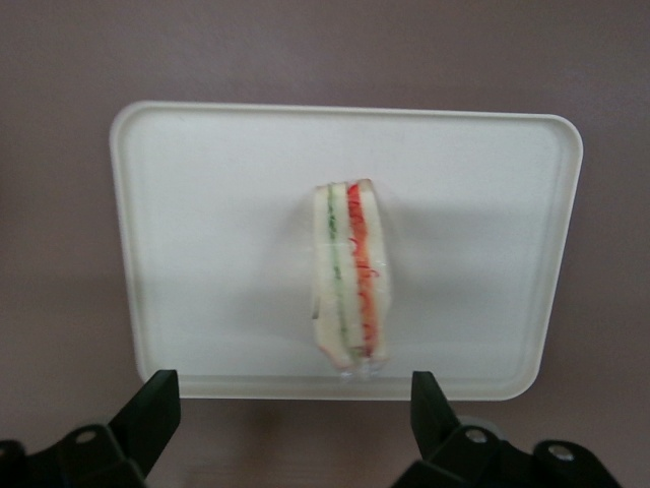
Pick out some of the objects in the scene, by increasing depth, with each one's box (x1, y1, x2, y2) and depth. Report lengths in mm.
wrapped sandwich: [313, 179, 391, 377], 284 mm
white plastic tray: [111, 102, 582, 400], 331 mm

